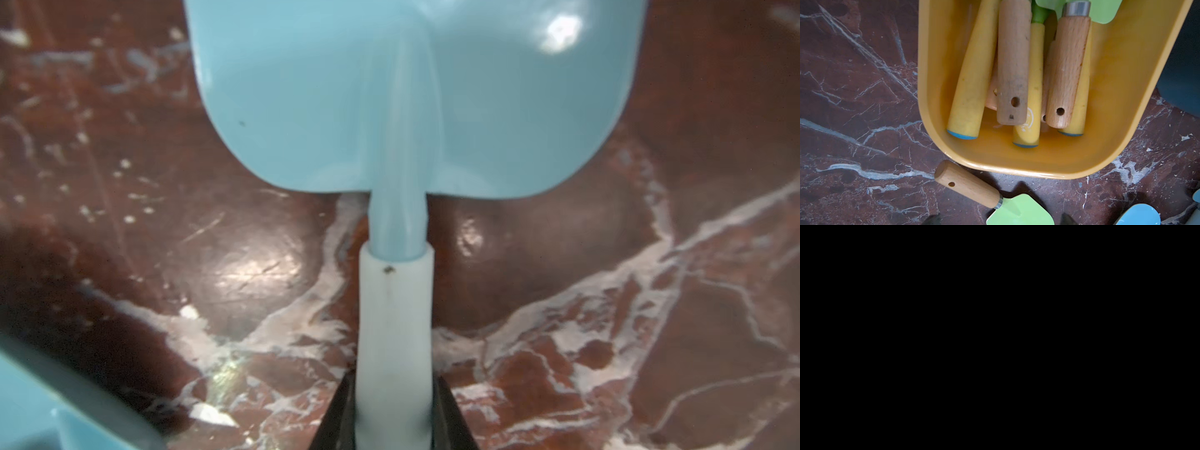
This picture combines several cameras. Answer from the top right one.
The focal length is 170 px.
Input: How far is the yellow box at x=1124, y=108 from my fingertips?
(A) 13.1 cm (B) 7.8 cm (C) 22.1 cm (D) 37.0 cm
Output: (A)
